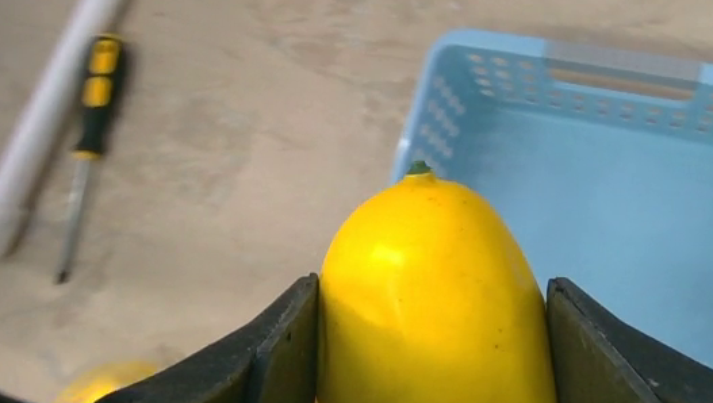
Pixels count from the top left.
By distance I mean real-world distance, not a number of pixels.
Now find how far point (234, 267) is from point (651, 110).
302 mm
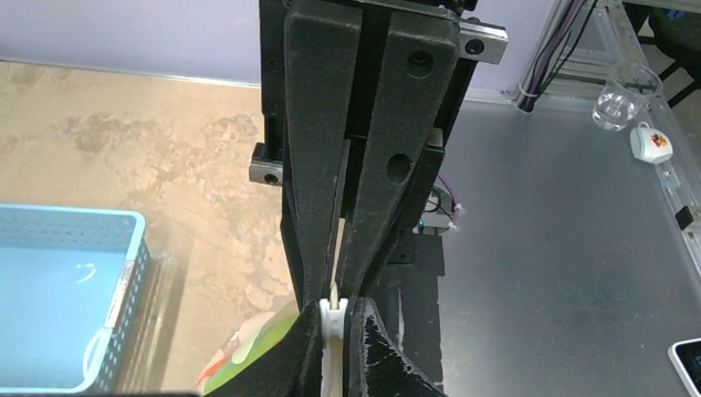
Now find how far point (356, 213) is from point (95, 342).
512 mm
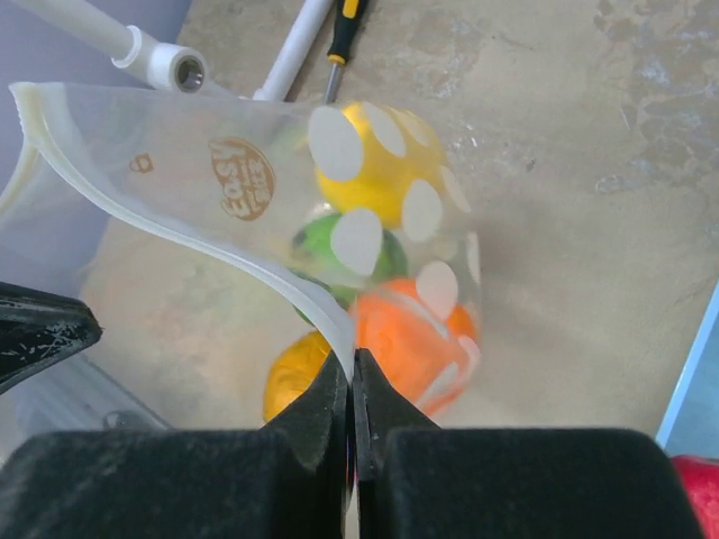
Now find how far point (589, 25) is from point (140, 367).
560 mm
